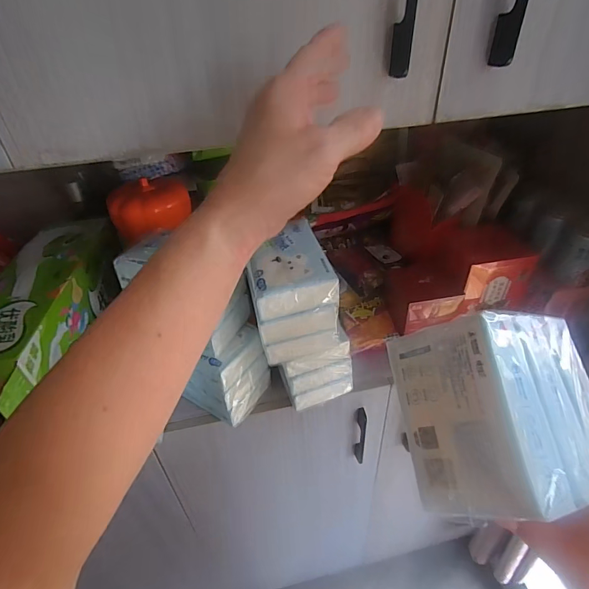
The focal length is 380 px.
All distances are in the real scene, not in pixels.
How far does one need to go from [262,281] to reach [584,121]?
22.40 inches

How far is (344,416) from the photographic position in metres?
0.646

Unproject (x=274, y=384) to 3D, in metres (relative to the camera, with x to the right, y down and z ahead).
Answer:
(-0.032, 0.148, 0.628)

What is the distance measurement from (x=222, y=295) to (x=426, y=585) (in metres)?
1.236

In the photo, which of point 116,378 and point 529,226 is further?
point 529,226

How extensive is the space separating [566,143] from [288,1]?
555 mm

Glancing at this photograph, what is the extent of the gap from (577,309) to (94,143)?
2.375 feet

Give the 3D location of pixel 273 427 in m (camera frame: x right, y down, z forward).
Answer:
(-0.034, 0.217, 0.621)

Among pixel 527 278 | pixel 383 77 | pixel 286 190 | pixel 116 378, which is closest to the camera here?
pixel 116 378

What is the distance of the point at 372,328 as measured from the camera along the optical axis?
0.684m

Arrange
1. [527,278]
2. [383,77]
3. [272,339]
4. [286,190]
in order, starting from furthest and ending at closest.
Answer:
[527,278], [272,339], [383,77], [286,190]

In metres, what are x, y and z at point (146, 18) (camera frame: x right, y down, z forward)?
(-0.110, -0.206, 0.285)

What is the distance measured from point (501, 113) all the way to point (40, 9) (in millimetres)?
406

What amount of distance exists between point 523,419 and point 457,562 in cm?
112.8

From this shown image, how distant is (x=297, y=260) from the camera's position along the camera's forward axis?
45.5 centimetres

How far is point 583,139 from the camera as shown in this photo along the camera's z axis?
59.8 centimetres

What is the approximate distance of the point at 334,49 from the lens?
0.246 m

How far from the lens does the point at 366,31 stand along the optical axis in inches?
12.56

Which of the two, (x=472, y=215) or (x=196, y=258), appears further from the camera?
(x=472, y=215)

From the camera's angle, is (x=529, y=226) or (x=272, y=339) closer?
(x=272, y=339)

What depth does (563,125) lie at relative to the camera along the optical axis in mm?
616

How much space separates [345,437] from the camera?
685mm

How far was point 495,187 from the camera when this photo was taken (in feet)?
2.150
